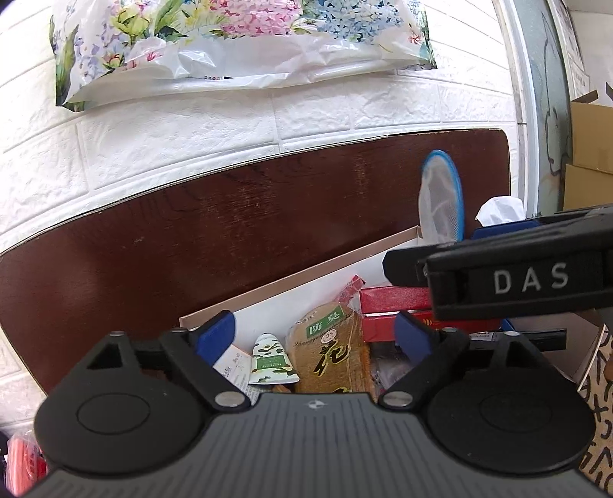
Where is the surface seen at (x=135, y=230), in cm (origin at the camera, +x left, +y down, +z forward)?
(15.7, -1.5, 21.5)

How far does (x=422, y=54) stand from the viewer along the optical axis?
0.909ft

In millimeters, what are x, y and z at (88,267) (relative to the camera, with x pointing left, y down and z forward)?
(204, 18, 197)

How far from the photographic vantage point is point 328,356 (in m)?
0.210

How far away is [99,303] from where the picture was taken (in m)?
0.208

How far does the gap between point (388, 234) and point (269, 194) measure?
0.543 feet

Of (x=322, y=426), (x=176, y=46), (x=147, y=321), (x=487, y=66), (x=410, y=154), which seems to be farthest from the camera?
(x=487, y=66)

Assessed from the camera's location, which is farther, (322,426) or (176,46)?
(176,46)

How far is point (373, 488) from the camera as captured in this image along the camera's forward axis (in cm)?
3.4

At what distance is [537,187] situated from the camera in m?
0.639

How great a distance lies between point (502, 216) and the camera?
0.375 m

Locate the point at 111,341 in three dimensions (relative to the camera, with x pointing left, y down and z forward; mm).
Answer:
(71, 33, 77)

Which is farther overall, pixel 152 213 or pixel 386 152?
pixel 386 152

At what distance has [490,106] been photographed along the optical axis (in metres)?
0.490

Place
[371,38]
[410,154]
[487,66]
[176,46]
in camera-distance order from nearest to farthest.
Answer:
[176,46] < [371,38] < [410,154] < [487,66]

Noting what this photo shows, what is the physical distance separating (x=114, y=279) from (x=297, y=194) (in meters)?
0.198

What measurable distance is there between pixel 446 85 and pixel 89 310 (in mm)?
593

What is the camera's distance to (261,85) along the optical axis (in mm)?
239

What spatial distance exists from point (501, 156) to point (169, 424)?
0.620m

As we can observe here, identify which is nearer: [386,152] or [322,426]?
[322,426]

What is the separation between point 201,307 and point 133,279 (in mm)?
74

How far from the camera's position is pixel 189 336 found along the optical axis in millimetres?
100

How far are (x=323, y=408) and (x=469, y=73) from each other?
2.013 ft
